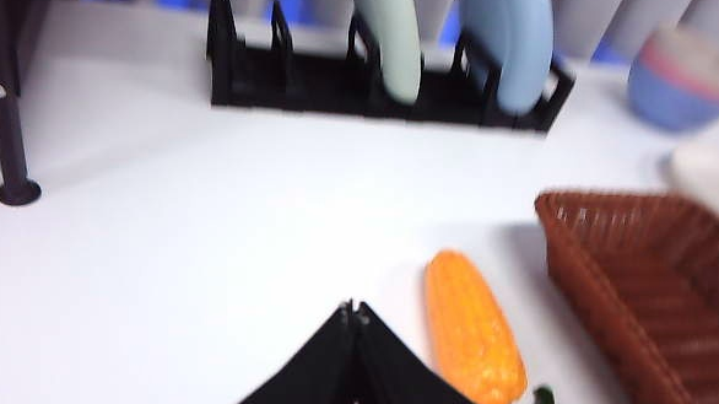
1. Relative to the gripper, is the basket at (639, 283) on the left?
No
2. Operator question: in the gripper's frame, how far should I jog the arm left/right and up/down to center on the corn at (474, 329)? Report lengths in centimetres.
7.6 cm right, then 12.3 cm down
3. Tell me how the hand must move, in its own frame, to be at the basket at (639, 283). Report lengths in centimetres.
24.5 cm right, then 15.7 cm down, then 31.3 cm forward
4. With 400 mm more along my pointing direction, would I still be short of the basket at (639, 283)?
No
